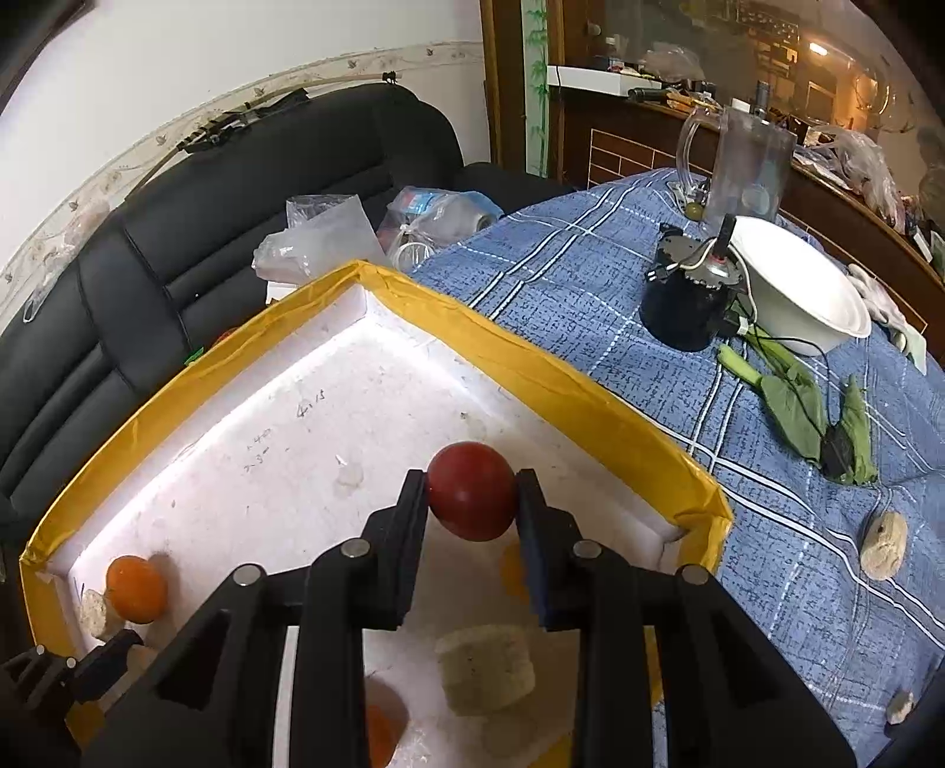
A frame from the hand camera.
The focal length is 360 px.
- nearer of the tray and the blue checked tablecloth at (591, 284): The tray
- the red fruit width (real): 2.6 cm
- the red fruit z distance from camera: 9.5 cm
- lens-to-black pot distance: 16.3 cm
